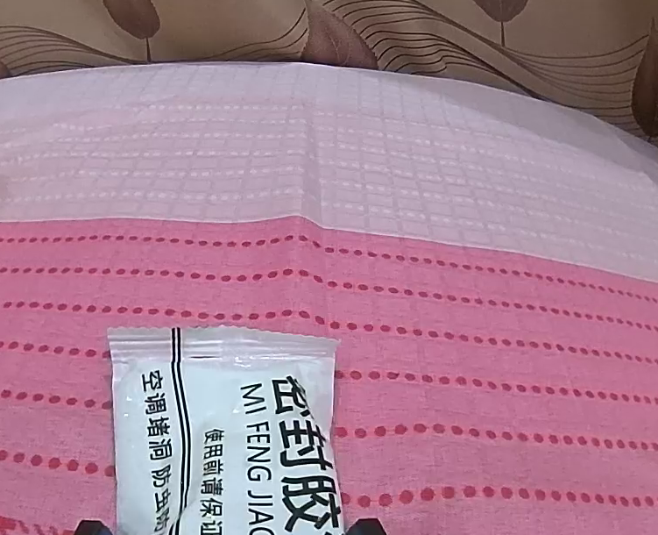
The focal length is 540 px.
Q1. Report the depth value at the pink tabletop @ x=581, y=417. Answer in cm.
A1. around 14.8 cm

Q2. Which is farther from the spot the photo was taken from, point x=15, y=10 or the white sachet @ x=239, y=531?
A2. point x=15, y=10

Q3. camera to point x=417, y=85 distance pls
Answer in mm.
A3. around 354 mm

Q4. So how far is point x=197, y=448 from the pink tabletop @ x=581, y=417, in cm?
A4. around 11.2 cm

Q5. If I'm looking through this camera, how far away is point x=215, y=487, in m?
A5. around 0.107 m

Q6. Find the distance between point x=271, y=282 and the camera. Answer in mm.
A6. around 177 mm

